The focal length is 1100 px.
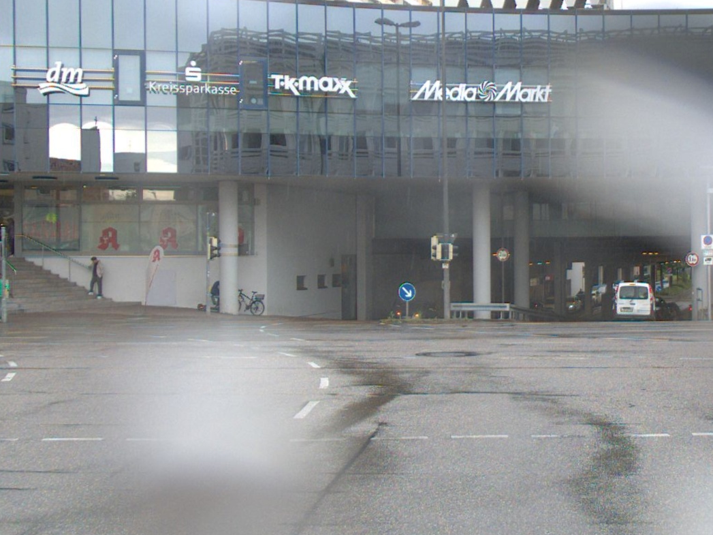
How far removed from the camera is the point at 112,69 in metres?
43.8

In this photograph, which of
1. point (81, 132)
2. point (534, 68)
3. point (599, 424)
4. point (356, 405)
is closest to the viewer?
point (599, 424)

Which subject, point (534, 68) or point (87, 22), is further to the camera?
point (534, 68)

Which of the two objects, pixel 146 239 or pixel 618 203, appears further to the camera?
pixel 618 203

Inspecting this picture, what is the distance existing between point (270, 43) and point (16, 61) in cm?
970

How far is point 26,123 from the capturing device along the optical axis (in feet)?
142

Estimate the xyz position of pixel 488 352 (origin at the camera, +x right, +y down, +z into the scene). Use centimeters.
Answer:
(238, 146, 1968)

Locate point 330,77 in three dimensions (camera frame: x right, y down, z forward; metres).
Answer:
(-1.05, -7.45, 45.43)

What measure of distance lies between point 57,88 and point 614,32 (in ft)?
75.5

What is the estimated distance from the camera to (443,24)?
41.8 metres

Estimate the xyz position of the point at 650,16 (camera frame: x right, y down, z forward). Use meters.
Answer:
(12.67, -10.35, 46.50)

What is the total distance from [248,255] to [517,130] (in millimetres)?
13169

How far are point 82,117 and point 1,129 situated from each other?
9.62ft

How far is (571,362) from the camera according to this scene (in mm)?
17177

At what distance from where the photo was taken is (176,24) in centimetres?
4402

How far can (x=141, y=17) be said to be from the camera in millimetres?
43990

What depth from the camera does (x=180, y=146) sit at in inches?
1742

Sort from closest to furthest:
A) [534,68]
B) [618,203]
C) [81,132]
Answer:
1. [81,132]
2. [534,68]
3. [618,203]

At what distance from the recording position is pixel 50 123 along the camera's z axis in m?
43.6

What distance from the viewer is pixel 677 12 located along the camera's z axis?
46435 mm

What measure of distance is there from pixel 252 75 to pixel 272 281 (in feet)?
32.8

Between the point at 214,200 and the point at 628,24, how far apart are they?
19.7m
